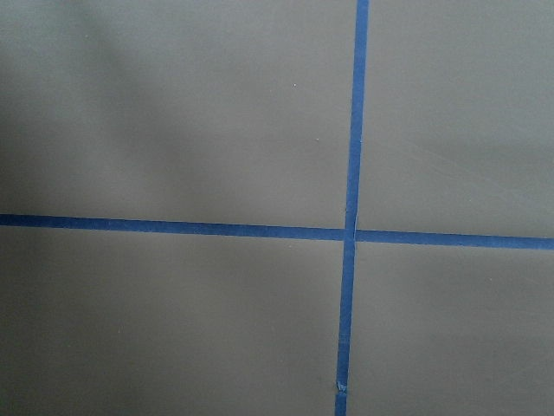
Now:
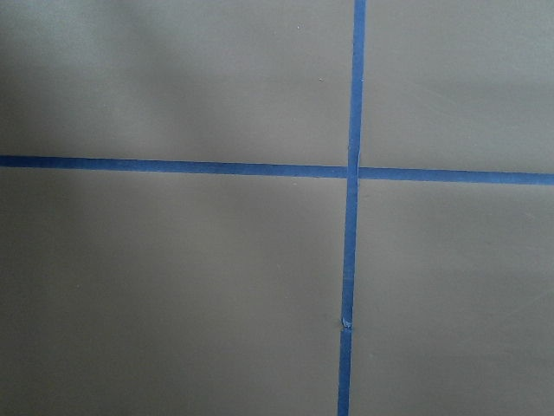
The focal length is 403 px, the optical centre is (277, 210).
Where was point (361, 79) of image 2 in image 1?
[359, 139]
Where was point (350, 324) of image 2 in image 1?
[345, 388]
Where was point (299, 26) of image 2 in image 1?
[295, 83]
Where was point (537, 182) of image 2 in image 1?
[539, 246]
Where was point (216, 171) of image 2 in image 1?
[210, 232]
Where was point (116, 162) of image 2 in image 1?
[107, 222]
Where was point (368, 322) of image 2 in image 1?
[363, 386]
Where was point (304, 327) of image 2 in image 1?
[298, 390]
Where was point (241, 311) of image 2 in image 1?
[234, 373]
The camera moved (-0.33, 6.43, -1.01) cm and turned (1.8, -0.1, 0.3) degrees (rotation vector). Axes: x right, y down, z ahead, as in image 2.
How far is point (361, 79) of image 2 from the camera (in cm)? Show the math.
Match in image 1: (359, 139)
Lens distortion: small
With the camera's turn undone = (359, 139) rotated by (-1.8, 0.1, -0.3) degrees = (359, 152)
Parallax in y = 152 - 79 = 73 px
Pixels from centre = 152 - 210 = -58 px
Depth = (focal length * move down - pixels from centre * move ahead) / parallax = (403 * 6.43 - (-58) * (-1.01)) / 73 = (2591.29 - 58.58) / 73 = 2532.71 / 73 = 34.7 cm
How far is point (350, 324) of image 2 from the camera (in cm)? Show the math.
Match in image 1: (345, 388)
Lens distortion: small
With the camera's turn undone = (345, 388) rotated by (-1.8, 0.1, -0.3) degrees = (348, 403)
Parallax in y = 403 - 324 = 79 px
Pixels from centre = 403 - 210 = 193 px
Depth = (focal length * move down - pixels from centre * move ahead) / parallax = (403 * 6.43 - 193 * (-1.01)) / 79 = (2591.29 - (-194.93)) / 79 = 2786.22 / 79 = 35.3 cm
